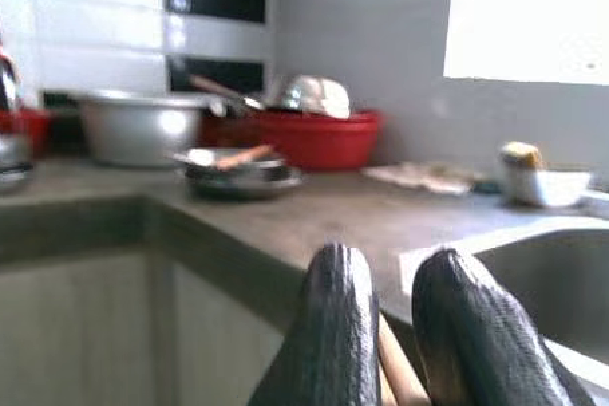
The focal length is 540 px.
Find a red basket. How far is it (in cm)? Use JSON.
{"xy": [316, 142], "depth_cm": 98.3}
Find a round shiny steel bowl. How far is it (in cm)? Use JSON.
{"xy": [4, 156], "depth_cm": 71.1}
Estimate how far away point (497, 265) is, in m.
0.604
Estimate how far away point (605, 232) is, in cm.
70.1
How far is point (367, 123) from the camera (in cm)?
100.5
